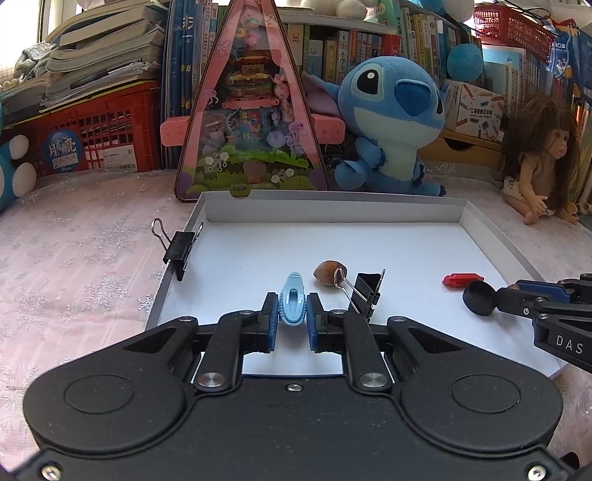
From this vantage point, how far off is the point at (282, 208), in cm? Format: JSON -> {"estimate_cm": 27.1}
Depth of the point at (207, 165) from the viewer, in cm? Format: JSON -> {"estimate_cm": 30.0}
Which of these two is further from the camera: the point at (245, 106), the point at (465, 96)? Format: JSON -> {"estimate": "point at (465, 96)"}
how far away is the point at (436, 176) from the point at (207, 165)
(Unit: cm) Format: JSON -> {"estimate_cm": 34.5}
